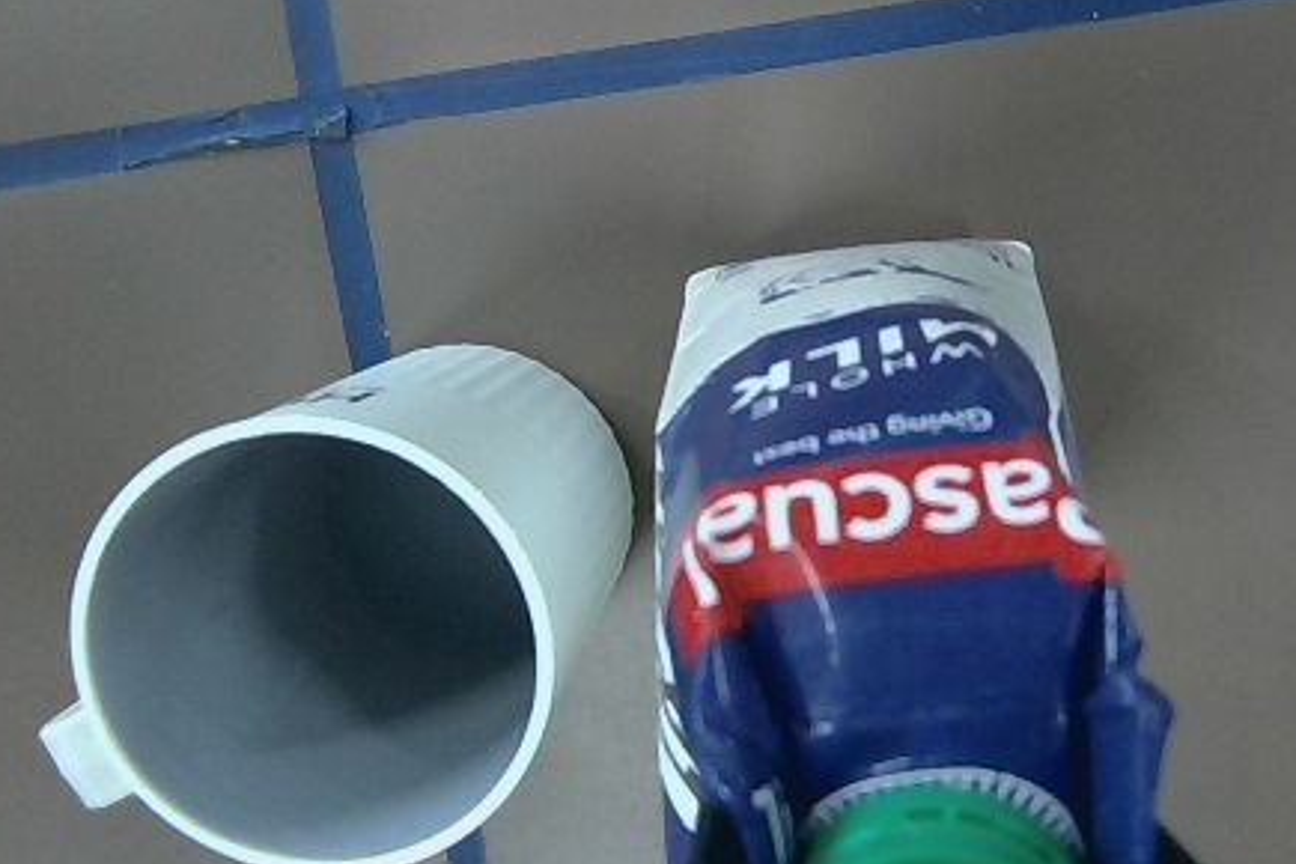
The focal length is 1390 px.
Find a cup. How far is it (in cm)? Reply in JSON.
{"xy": [338, 603], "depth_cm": 31.8}
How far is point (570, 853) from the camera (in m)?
0.344
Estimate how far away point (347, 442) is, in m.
0.319
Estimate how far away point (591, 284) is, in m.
0.318
